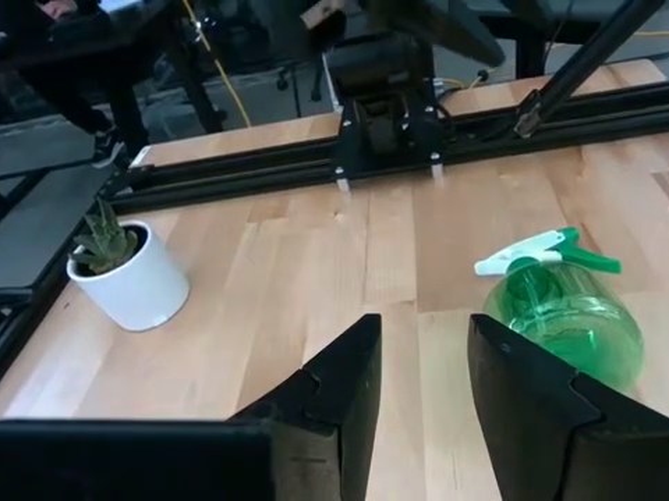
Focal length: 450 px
| the small potted plant at x=124, y=272 side-to-side offset relative to the gripper (millimetres; use signs: + is right) | -225 |
| forward reach from fingertips to the small potted plant at x=124, y=272 (millimetres) | 248 |
